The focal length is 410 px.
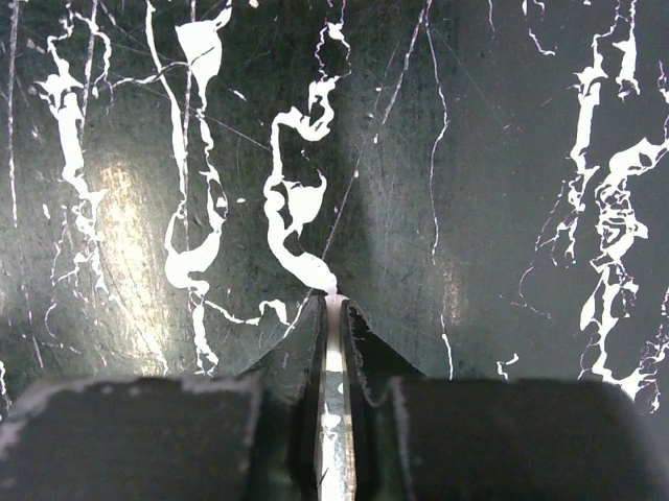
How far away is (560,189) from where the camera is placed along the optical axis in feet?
0.548

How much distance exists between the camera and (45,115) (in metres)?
0.134

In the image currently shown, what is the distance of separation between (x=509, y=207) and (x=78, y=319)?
0.174 metres

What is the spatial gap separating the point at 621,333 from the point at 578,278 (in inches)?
1.58

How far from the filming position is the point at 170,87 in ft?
0.450

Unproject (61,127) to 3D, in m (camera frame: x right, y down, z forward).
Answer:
(-0.093, -0.043, 0.136)

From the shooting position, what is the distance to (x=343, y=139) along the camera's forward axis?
0.492 feet

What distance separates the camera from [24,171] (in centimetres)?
13.8

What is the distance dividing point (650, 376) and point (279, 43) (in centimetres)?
22.8

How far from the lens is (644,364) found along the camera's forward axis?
19.9cm

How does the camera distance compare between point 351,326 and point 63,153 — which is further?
point 63,153

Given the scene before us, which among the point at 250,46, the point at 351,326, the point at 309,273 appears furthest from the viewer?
the point at 309,273

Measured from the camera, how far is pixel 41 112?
0.134 metres

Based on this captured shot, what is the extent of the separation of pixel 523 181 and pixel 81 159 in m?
0.165

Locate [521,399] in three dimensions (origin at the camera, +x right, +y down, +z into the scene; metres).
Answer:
(0.015, 0.012, 0.033)

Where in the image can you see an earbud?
(332, 365)

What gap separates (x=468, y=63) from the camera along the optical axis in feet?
0.488

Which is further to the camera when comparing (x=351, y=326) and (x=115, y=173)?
(x=115, y=173)
